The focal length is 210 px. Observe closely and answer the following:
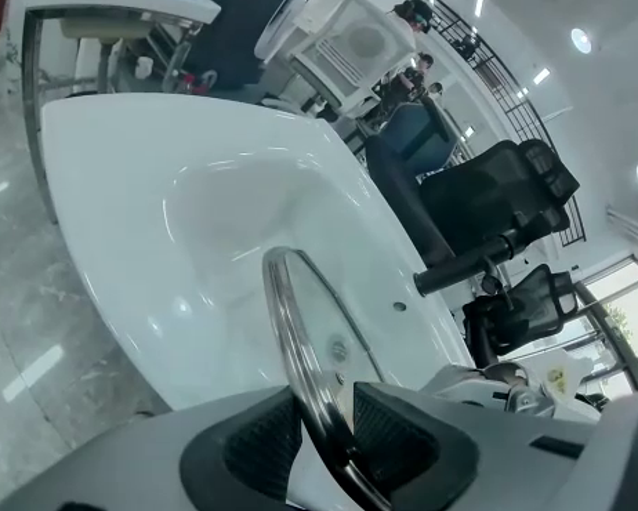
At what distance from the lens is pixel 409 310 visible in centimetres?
29.9

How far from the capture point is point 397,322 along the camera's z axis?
29.9 cm

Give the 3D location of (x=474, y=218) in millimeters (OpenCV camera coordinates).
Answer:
(685, -178, 794)

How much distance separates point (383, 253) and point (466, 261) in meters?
0.13

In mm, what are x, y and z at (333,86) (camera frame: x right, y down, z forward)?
(71, -928, 986)

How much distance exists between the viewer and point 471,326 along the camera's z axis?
3.008 ft

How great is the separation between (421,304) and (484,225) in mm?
758

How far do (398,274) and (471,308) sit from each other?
1.13 m

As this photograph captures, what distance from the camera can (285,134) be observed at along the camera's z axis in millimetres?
262

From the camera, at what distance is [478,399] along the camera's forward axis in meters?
0.13

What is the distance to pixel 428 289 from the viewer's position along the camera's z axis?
315 millimetres

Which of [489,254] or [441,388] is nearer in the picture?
[441,388]

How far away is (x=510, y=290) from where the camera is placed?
41.20 inches

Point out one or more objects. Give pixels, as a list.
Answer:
- lid (298, 330)

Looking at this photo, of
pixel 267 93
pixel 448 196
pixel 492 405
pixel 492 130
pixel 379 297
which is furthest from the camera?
pixel 492 130

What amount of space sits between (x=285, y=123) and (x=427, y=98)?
0.70 metres

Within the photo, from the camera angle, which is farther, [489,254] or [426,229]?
[426,229]

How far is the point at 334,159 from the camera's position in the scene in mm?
316
